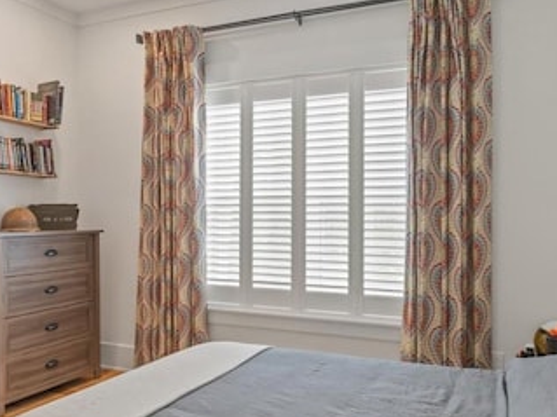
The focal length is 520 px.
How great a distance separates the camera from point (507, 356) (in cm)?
296

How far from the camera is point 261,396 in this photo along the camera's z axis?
1740mm

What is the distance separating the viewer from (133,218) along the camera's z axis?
13.6ft

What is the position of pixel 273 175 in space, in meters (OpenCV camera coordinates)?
(-0.03, -0.23, 3.63)

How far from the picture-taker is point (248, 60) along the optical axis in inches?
147

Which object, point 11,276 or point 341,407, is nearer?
point 341,407

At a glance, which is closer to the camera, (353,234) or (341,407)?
(341,407)

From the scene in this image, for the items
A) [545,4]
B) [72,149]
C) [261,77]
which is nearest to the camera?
[545,4]

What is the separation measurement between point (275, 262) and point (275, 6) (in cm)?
179

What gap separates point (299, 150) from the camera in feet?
11.6

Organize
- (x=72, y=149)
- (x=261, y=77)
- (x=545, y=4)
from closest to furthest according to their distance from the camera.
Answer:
1. (x=545, y=4)
2. (x=261, y=77)
3. (x=72, y=149)

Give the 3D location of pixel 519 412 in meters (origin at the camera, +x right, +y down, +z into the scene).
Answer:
(0.68, 0.58, 1.41)

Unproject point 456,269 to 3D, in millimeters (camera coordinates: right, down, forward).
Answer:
(1036, 358, 2955)

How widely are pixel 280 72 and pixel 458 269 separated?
1.78m

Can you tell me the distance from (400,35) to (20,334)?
307cm

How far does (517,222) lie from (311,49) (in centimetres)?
173

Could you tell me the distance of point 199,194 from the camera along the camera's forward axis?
148 inches

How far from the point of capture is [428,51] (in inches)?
122

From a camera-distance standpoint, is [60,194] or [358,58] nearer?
[358,58]

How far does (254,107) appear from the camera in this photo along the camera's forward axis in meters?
3.71

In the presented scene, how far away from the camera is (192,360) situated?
6.93 feet

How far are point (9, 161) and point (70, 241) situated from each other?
0.73m

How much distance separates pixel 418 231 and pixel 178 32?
224 cm
